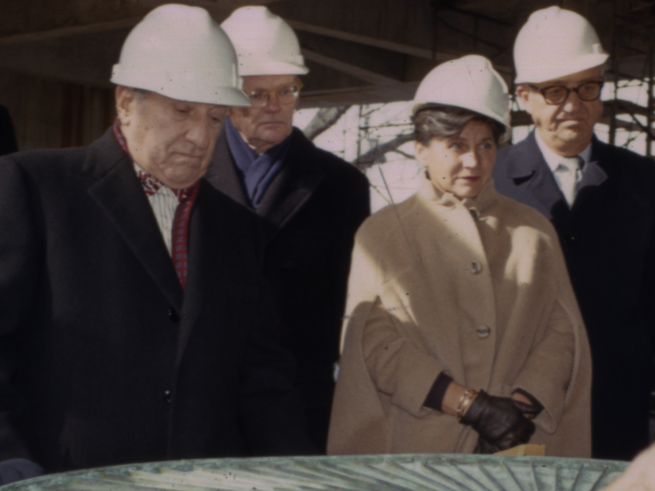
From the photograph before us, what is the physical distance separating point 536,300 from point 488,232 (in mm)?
242

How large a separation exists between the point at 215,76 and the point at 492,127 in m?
1.02

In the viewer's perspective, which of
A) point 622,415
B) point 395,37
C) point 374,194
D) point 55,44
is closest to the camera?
point 622,415

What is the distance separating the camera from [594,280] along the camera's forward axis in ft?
12.6

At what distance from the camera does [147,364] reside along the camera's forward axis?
8.20 ft

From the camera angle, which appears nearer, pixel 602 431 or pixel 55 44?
pixel 602 431

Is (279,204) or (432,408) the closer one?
(432,408)

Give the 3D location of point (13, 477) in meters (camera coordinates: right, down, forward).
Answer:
(-0.55, 0.41, 2.06)

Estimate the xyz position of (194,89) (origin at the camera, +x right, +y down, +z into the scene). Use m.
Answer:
(-0.30, -0.35, 2.67)

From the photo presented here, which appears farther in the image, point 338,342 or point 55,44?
point 55,44

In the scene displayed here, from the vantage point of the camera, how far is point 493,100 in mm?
3335

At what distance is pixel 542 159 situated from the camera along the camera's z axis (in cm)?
395

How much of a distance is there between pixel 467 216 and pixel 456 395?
57 cm

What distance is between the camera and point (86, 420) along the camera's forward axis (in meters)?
2.42

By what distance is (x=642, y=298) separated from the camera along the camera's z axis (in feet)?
12.9

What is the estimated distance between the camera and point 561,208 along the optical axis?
3.88m

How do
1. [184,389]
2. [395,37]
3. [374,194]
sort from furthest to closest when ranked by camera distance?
[374,194], [395,37], [184,389]

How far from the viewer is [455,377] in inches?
125

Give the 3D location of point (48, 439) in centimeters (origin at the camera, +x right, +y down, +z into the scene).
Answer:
(-57, 40, 241)

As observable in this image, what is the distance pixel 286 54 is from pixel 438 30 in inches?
370

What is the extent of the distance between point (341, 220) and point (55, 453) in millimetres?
1796

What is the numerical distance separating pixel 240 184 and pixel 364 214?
1.85 feet

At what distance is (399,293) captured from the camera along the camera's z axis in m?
3.17
